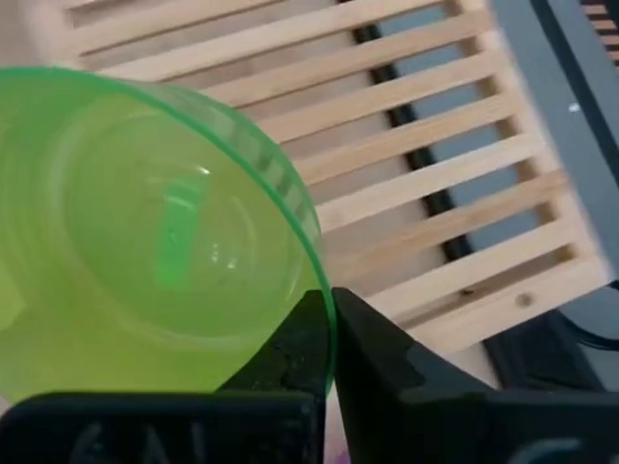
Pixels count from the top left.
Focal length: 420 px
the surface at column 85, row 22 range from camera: 21.5 cm.
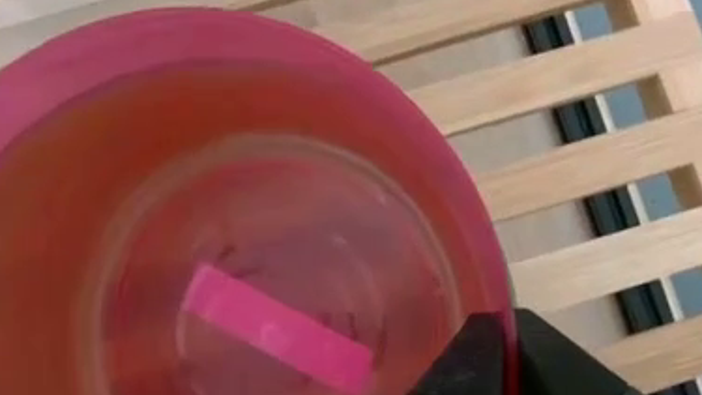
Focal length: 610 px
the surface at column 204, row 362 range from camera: 14.4 cm.
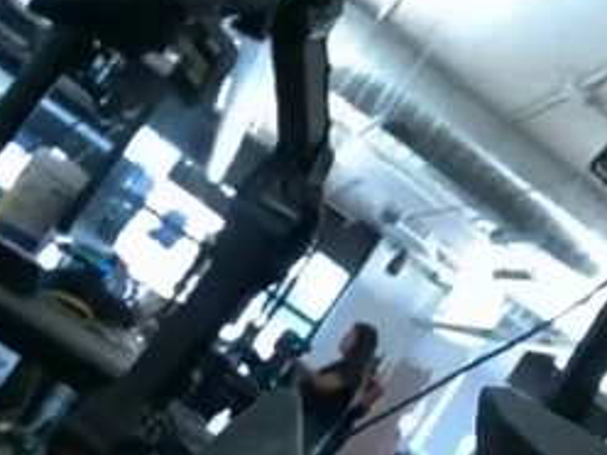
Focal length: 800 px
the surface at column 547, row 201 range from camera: 444.4 cm.
